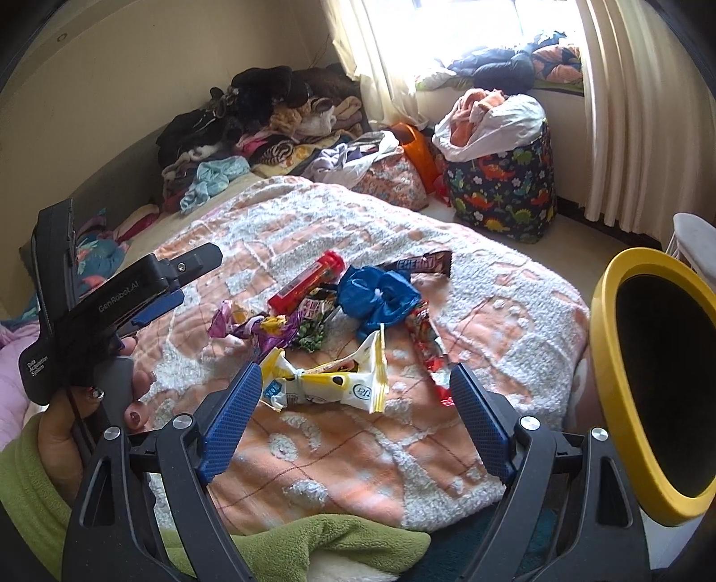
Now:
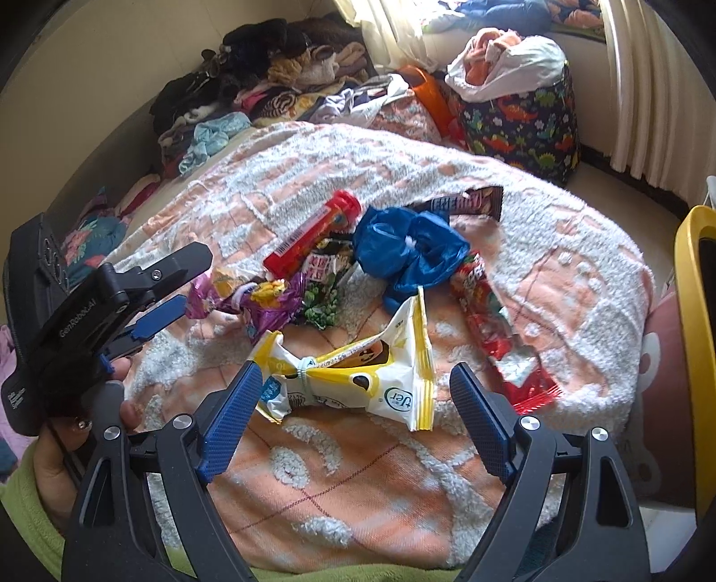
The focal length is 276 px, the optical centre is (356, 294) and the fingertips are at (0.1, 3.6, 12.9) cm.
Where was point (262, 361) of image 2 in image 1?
[268, 370]
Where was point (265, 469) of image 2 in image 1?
[264, 448]
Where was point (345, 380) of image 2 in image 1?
[327, 380]
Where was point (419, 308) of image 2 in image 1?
[380, 337]
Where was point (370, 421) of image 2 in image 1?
[343, 413]
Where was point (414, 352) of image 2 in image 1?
[374, 365]
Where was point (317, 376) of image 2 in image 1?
[308, 379]
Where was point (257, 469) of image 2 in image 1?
[257, 449]
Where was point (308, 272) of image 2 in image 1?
[303, 311]
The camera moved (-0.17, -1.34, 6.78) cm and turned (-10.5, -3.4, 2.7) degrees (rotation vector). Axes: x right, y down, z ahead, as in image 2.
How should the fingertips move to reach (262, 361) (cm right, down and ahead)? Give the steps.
Match in image 1: (268, 370)
Lens distortion: small
Corrected for the turn = (268, 370) rotated by (10.5, 3.4, -2.7) degrees = (291, 320)
Shift in y = 320 - 361 = -41 px
Pixels from centre = 320 - 294 = 26 px
Depth = (focal length * move down - pixels from centre * move ahead) / shift = (276 * (-1.34) - 26 * 6.78) / (-41) = (-369.84 - 176.28) / (-41) = -546.12 / (-41) = 13.3 cm
Right of the camera: about -4.9 cm
Down from the camera: about 3.5 cm
Offset = (right, down, depth) - fingertips = (-4.9, 3.5, 13.3) - (0.1, 3.6, 12.9) = (-5.0, -0.1, 0.4) cm
Between the fingers? maybe
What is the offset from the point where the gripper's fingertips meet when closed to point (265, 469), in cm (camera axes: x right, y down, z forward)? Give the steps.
Match in image 1: (264, 448)
Lens distortion: large, but it has little effect on this depth
Corrected for the turn = (264, 448) rotated by (10.5, 3.4, -2.7) degrees = (294, 389)
Shift in y = 389 - 469 = -80 px
Pixels from centre = 389 - 294 = 95 px
Depth = (focal length * move down - pixels from centre * move ahead) / shift = (276 * (-1.34) - 95 * 6.78) / (-80) = (-369.84 - 644.1) / (-80) = -1013.94 / (-80) = 12.7 cm
Right of the camera: about -5.2 cm
Down from the camera: about 10.0 cm
Offset = (right, down, depth) - fingertips = (-5.2, 10.0, 12.7) - (0.1, 3.6, 12.9) = (-5.3, 6.4, -0.2) cm
Between the fingers? no
